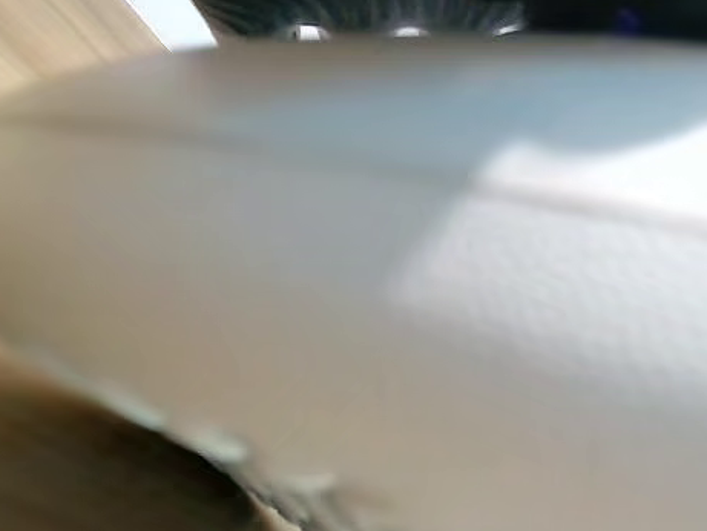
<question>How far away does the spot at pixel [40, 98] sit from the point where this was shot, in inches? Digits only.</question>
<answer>2.9</answer>
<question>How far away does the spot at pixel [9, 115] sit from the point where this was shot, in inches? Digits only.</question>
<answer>2.9</answer>
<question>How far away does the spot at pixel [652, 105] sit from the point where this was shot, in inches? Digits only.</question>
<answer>1.9</answer>
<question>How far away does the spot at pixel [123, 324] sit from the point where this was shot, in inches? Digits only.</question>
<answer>2.3</answer>
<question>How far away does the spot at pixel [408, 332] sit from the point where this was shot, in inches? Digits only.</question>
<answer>1.9</answer>
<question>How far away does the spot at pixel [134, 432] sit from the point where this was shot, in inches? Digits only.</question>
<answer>3.2</answer>
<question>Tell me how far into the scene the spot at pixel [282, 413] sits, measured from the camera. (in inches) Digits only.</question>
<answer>2.2</answer>
